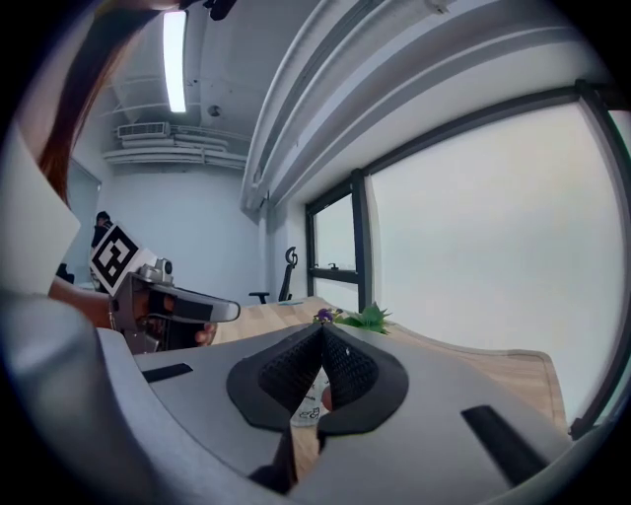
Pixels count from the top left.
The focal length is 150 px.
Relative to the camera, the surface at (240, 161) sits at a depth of 2.226m.
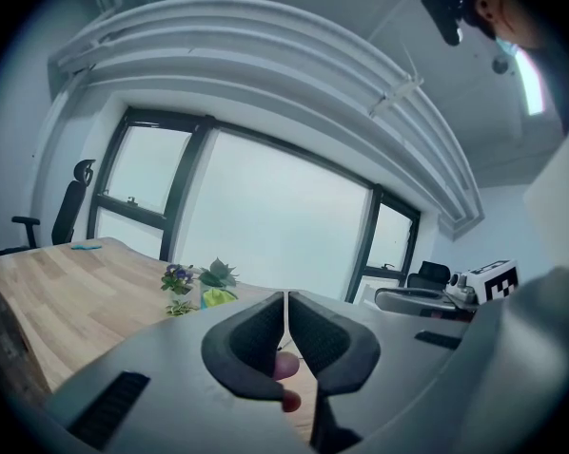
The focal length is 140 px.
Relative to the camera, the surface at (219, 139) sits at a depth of 1.019m.
